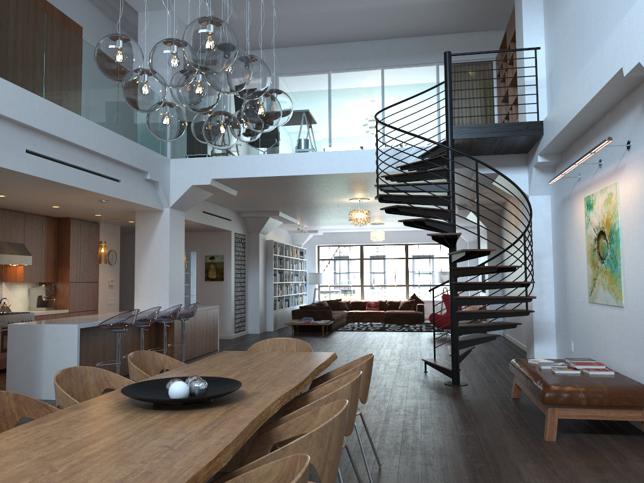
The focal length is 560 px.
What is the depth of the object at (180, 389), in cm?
271.8
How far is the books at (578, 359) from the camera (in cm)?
584.7
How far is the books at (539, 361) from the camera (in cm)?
587.6
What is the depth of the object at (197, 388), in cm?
278.1
